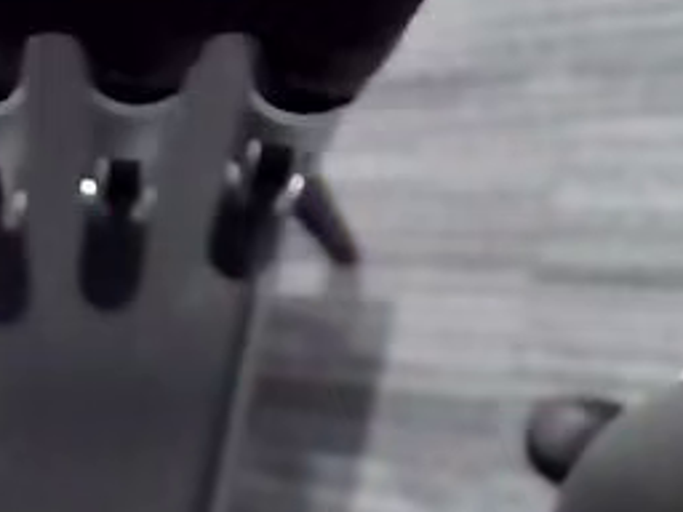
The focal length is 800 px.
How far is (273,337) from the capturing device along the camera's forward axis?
2.306 ft

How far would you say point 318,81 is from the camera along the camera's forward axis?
0.11 meters

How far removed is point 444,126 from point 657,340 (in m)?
0.23

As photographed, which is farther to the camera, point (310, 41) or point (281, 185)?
point (281, 185)

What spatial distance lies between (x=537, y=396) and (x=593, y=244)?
0.11 meters

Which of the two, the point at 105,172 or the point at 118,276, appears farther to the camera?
the point at 118,276

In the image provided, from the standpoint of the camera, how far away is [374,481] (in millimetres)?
636

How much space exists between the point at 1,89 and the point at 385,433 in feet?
1.97

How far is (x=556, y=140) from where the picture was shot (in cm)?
66.8

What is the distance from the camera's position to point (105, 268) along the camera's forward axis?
14.8cm

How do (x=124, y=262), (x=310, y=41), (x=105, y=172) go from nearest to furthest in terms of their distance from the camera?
1. (x=310, y=41)
2. (x=105, y=172)
3. (x=124, y=262)

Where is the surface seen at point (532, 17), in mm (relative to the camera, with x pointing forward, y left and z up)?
(705, -133, 172)

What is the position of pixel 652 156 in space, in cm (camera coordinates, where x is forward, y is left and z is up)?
(64.0, -20.2, 6.1)

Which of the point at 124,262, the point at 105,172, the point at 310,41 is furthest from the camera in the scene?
the point at 124,262

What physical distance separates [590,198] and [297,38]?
1.881 feet

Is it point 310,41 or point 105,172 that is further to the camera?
point 105,172

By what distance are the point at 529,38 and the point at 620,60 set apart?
6.7 centimetres

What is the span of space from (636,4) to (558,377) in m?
0.27

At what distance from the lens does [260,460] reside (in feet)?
2.22

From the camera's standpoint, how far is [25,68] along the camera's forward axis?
8.4 centimetres

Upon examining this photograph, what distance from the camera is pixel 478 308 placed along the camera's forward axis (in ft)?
2.13

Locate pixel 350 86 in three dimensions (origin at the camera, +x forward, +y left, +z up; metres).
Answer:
(0.118, 0.000, 0.022)

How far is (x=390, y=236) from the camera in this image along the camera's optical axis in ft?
2.26
